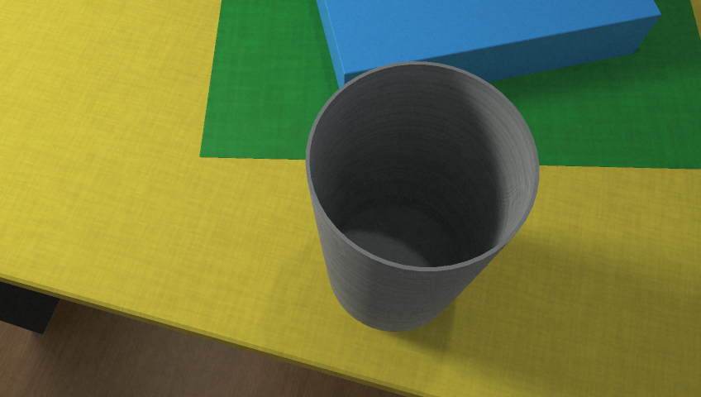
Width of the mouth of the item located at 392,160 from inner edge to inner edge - 77 millimetres
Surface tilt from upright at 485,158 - 1 degree
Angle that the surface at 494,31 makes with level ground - 0 degrees
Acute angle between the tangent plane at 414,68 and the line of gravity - 3 degrees
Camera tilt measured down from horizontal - 67 degrees
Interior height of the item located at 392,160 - 130 millimetres
